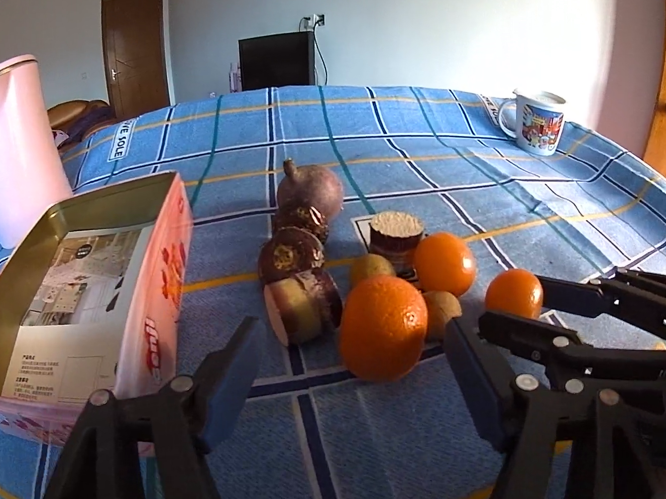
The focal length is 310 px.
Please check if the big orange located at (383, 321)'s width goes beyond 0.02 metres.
Yep.
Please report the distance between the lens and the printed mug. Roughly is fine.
About 0.38 metres.
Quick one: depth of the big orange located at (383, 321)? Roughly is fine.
About 0.12 metres.
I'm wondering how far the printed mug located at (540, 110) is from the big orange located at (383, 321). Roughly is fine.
About 0.45 metres.
